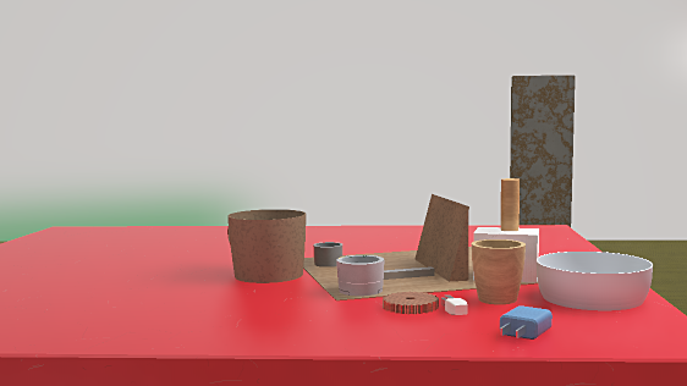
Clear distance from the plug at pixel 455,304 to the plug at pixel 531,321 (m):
0.046
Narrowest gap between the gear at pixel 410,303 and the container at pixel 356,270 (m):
0.027
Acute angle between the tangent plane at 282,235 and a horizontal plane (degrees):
87
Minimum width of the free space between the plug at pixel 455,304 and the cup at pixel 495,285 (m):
0.030
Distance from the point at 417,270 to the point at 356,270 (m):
0.105
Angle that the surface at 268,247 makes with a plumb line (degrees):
4
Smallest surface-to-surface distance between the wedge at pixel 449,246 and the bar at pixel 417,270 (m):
0.005
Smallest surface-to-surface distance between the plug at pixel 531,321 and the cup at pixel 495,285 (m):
0.060
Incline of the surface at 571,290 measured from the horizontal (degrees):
82
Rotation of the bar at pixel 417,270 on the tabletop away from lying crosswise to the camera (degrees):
14
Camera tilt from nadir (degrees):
84
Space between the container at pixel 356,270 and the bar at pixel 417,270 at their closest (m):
0.028
